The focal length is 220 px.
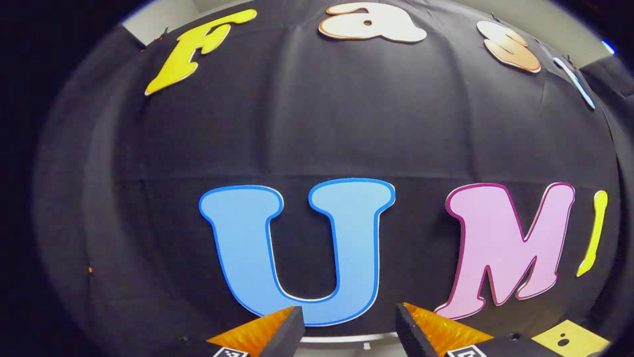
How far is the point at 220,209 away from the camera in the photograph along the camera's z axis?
0.35m

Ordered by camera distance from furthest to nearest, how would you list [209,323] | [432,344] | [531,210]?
[209,323]
[531,210]
[432,344]

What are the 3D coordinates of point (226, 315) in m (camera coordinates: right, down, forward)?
(-0.221, 0.327, 0.356)

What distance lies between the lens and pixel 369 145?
0.33 m

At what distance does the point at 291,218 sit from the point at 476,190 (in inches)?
12.28

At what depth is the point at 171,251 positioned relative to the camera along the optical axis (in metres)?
0.38

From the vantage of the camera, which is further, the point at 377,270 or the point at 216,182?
the point at 216,182

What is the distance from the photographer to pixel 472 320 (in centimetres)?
26.2

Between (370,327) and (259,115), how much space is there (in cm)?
49.2

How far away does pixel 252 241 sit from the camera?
33.5 centimetres

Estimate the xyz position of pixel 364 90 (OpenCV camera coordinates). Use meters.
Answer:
(0.076, -0.177, 0.340)

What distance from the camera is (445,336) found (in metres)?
0.07

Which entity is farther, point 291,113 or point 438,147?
point 291,113

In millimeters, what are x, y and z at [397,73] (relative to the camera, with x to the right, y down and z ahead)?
(136, -226, 335)

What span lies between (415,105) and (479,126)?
12.9 cm

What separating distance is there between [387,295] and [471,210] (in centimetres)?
22.3

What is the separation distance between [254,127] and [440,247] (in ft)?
1.28

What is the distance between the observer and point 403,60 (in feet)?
1.10

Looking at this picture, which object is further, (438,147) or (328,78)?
(328,78)

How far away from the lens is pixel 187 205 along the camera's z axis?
36.8 centimetres

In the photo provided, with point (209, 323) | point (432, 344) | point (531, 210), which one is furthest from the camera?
point (209, 323)

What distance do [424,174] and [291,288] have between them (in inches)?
12.32

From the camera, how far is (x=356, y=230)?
0.32m
